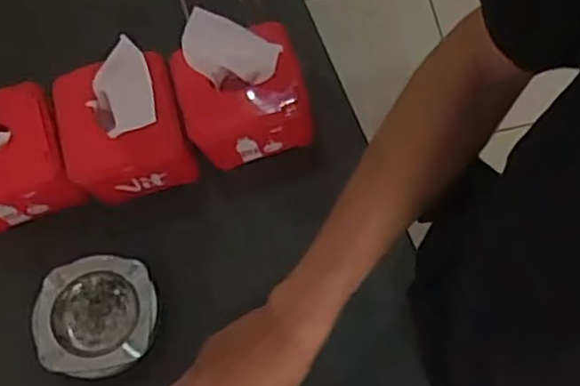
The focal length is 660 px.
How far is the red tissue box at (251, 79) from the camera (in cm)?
70.0
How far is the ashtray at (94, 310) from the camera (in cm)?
66.8
